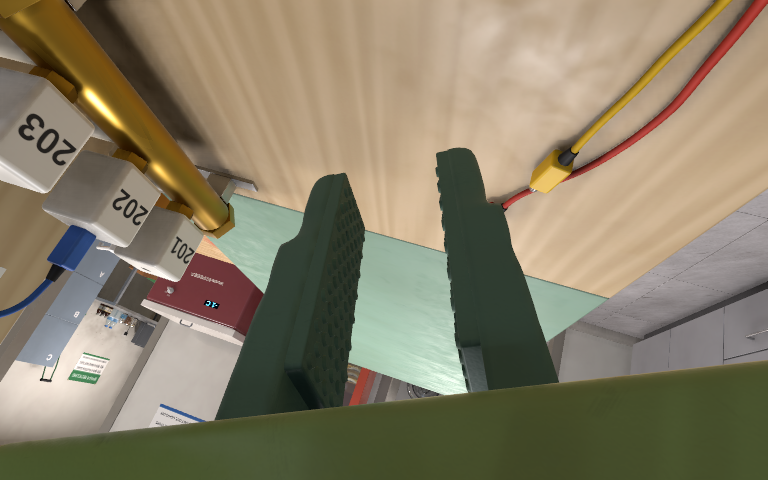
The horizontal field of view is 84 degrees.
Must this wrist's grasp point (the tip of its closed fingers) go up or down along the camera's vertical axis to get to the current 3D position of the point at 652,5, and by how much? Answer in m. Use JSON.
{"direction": "up", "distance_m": 0.065}

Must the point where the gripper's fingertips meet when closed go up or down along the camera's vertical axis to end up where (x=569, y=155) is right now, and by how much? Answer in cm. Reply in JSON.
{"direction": "up", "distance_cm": 2.3}

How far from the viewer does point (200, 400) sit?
2776mm

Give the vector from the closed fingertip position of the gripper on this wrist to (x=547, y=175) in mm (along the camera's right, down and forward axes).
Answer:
(90, -14, 105)

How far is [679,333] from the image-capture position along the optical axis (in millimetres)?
2203

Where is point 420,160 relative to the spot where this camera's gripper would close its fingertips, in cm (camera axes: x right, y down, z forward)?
(2.1, -3.2, 15.6)

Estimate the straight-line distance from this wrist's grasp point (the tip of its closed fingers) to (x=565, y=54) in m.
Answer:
0.108

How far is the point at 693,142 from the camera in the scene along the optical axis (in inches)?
8.33

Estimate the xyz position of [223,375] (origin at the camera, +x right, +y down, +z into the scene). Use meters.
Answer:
(-1.058, 0.893, 2.834)

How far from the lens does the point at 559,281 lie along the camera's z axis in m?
0.401

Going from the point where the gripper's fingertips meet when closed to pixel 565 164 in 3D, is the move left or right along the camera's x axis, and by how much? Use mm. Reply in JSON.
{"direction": "right", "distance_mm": 97}

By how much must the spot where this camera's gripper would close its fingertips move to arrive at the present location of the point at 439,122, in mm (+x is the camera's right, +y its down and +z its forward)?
(28, -48, 115)

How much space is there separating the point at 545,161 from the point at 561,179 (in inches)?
0.56

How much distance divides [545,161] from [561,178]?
1.4 centimetres

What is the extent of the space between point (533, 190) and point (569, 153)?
0.140 ft

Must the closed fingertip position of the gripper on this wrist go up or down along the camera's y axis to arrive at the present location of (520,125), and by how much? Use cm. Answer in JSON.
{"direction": "up", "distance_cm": 4.1}

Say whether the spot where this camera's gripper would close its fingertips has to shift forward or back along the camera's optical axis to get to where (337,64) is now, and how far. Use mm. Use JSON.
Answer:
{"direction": "forward", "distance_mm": 99}

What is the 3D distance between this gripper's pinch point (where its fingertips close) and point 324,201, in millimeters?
37

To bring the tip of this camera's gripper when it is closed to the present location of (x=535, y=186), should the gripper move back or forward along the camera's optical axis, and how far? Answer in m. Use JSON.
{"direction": "forward", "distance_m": 0.118}

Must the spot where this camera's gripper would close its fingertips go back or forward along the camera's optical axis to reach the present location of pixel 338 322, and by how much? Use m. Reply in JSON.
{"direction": "back", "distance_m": 0.049}
